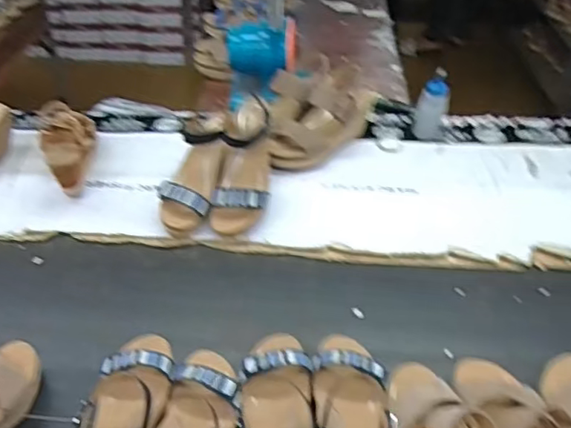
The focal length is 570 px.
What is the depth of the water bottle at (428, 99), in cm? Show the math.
Opposite edges: (441, 67), (423, 141)
Actual size ≈ 14.7 cm
Apparent size = √((441 − 423)² + (141 − 67)²) = 76 px
Depth = focal length × actual size ÷ apparent size = 570 × 14.7 ÷ 76 = 110.2 cm
